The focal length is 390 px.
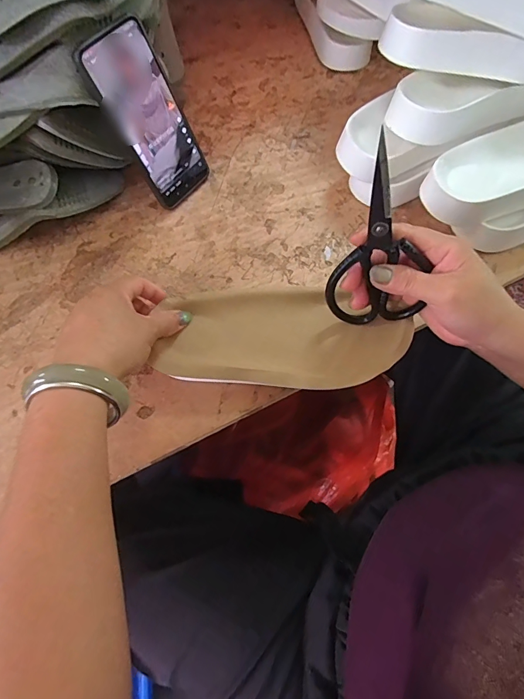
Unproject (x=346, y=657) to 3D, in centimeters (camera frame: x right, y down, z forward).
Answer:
(7.6, 27.7, 34.8)

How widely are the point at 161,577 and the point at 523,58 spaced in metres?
0.658

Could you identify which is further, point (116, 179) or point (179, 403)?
point (116, 179)

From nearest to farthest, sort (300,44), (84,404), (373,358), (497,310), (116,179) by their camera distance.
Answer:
(84,404)
(497,310)
(373,358)
(116,179)
(300,44)

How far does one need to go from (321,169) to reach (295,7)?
0.334m

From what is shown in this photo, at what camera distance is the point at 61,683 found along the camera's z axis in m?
0.170

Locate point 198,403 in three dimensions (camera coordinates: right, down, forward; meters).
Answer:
(-0.060, 0.051, 0.366)

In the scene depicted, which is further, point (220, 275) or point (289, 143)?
point (289, 143)

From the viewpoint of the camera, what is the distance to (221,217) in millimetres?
458

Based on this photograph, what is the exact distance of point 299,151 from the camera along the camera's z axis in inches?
19.49

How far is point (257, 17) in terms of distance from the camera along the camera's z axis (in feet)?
2.002

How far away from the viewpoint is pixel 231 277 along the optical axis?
423 millimetres

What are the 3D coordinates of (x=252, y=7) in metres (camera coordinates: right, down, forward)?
(-0.014, -0.539, 0.618)

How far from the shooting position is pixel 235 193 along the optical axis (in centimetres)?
47.2

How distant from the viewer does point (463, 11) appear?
0.364 meters

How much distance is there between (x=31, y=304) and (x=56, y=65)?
229 millimetres

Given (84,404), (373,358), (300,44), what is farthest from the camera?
(300,44)

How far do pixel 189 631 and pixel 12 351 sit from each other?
13.72 inches

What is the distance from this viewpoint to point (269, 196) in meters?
0.468

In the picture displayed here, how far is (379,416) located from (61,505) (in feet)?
2.725

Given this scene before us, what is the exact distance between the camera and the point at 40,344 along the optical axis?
39.7 cm

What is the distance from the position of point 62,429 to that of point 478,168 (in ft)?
1.447

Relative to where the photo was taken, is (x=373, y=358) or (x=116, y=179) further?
(x=116, y=179)
